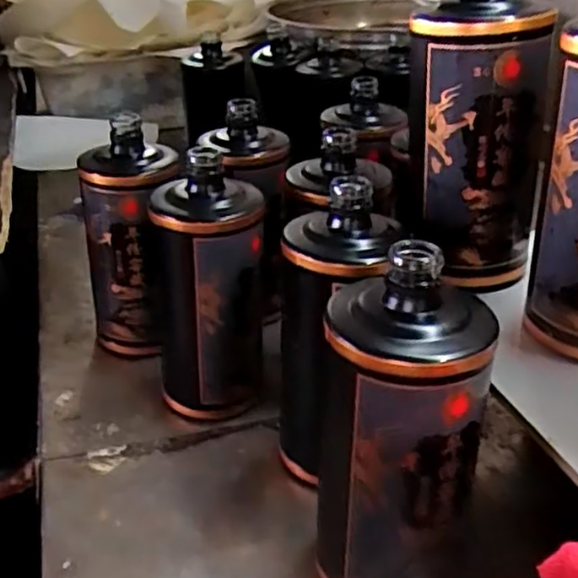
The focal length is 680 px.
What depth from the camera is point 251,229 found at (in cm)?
45.4

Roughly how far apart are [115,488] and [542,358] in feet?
0.932

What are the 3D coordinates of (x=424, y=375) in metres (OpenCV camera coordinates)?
(0.058, 0.037, 0.294)

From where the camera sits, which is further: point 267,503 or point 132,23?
point 132,23

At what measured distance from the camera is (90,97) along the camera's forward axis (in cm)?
107.5

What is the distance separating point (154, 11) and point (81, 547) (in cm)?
83.5

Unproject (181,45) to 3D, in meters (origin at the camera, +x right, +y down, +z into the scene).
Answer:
(-0.163, -0.369, 1.010)

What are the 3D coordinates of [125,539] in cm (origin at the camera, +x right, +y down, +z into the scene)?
(-10.1, 15.4, 41.6)

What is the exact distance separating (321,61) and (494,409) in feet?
1.414

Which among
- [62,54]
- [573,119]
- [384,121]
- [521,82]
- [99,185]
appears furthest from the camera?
[62,54]

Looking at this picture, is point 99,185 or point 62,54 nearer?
point 99,185

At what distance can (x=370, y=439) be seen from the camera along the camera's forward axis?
31.6cm

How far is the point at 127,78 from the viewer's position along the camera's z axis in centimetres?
105.1

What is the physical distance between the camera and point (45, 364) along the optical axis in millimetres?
564

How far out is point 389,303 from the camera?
0.313 meters

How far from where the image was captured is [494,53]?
372mm

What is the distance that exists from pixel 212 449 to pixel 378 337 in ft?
0.739

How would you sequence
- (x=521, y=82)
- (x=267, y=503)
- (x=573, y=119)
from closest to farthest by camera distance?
(x=573, y=119)
(x=521, y=82)
(x=267, y=503)

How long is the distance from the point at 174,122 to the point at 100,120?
0.408 ft

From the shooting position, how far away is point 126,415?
1.699 feet

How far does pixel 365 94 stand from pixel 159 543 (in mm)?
411

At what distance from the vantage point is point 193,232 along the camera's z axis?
437 mm

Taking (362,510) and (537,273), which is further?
(537,273)
